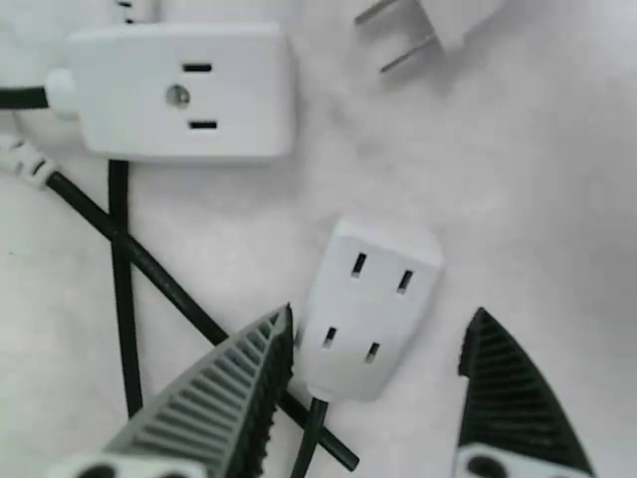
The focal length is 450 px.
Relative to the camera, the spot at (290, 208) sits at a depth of 0.119 m.
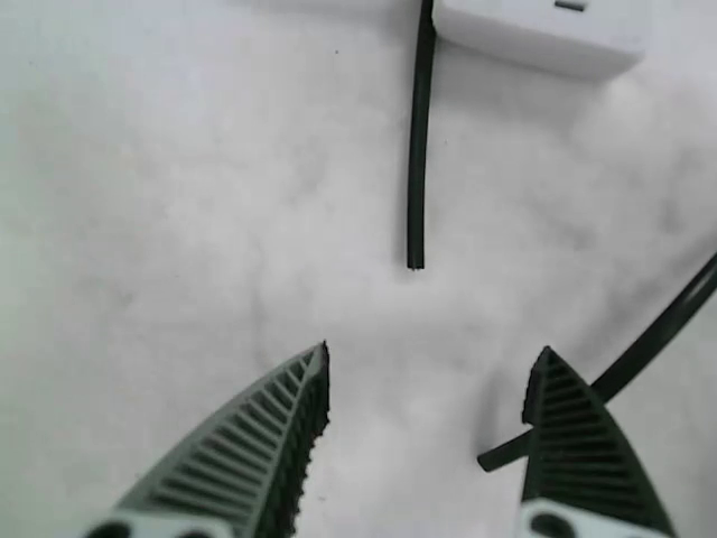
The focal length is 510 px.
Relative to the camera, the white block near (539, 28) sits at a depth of 0.113 m.
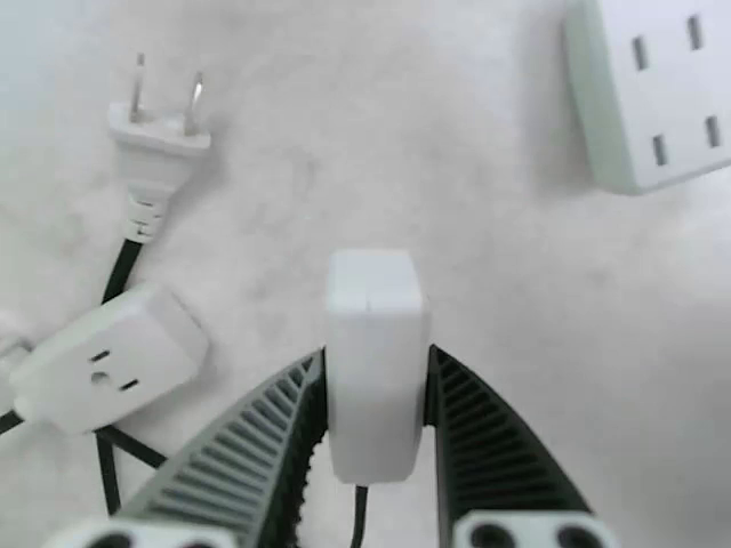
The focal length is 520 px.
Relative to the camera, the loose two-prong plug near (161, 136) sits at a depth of 0.128 m.
